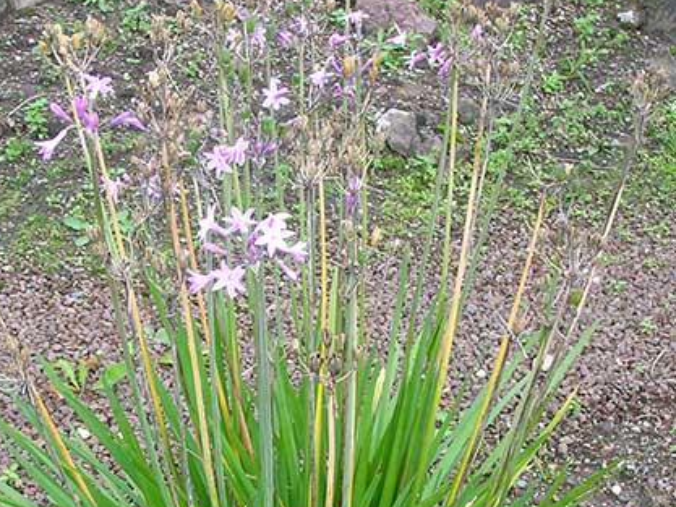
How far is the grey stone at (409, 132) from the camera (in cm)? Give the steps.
Edges: (382, 136), (440, 136)
Physical size ≈ 24.6 cm
Apparent size = 440 - 382 = 58 px
Focal length ≈ 1040 px
Distance = focal length · physical size / apparent size = 1040 · 24.6 / 58 = 441.1 cm
